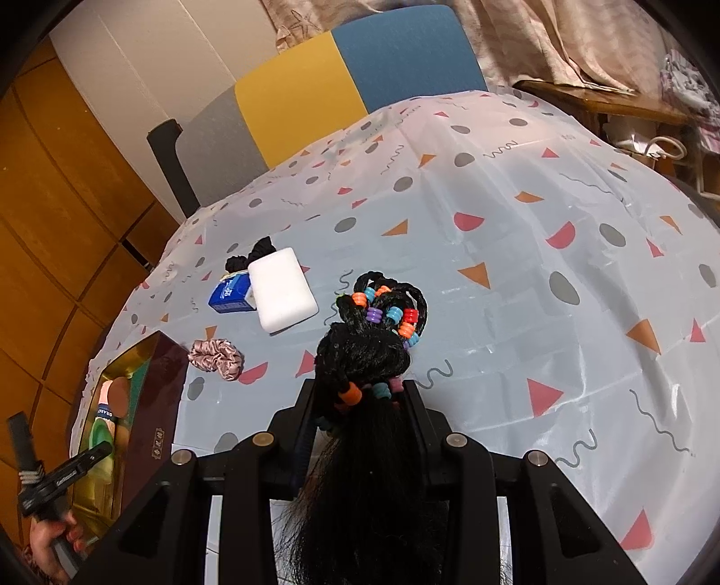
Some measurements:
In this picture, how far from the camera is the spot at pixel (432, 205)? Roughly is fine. 29cm
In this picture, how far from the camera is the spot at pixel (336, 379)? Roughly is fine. 10cm
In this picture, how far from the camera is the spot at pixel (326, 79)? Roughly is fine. 59cm
